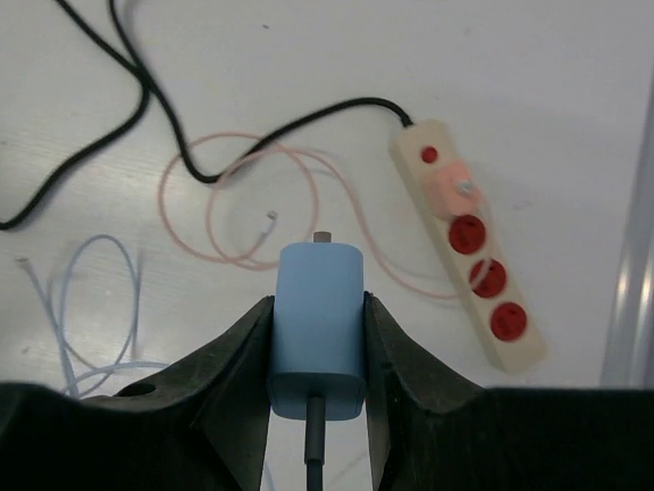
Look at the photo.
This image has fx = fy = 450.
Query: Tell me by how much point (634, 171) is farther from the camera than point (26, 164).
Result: Roughly 7.5 cm
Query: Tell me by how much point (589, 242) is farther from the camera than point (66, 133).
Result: Roughly 6.2 cm
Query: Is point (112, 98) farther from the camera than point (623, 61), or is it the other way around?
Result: Point (623, 61)
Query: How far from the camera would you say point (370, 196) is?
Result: Roughly 42.6 cm
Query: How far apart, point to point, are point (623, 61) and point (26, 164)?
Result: Roughly 59.4 cm
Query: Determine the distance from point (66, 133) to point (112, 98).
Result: Roughly 5.1 cm
